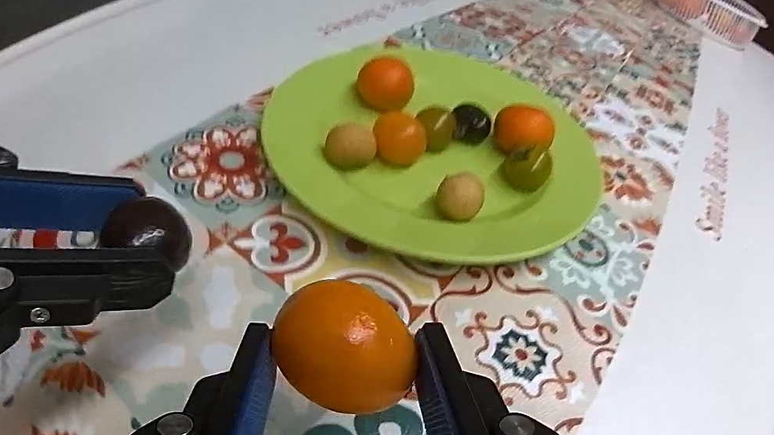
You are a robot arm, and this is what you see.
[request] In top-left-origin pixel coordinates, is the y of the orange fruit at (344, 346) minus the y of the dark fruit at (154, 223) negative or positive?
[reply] positive
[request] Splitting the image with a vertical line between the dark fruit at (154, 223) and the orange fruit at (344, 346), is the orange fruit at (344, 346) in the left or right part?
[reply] right
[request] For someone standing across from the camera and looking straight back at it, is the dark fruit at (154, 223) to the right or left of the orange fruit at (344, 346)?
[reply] right
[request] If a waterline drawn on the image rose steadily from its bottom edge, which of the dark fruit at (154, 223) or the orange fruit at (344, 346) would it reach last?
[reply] the dark fruit
